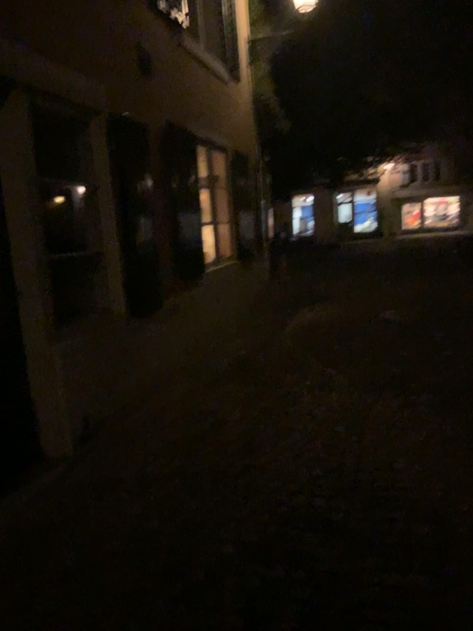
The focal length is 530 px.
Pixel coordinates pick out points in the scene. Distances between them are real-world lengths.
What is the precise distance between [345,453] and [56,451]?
179 cm

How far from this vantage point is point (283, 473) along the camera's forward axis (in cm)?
311

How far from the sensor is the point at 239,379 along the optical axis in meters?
4.57

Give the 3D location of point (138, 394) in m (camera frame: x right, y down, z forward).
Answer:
(-0.77, 0.68, 4.18)

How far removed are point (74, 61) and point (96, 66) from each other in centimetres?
26

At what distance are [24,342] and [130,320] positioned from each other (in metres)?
1.02

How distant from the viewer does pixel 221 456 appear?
334 cm

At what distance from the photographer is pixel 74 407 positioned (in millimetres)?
3395

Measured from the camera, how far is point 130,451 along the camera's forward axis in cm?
344

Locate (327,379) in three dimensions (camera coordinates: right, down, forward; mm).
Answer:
(773, 595, 4434)

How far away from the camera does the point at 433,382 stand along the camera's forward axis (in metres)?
4.16

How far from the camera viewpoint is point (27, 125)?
3.04 metres

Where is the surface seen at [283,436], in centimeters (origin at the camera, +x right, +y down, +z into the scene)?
(32, 86, 358)

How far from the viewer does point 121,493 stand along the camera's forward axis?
2947mm

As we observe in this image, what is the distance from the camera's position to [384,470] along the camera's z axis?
3.03m
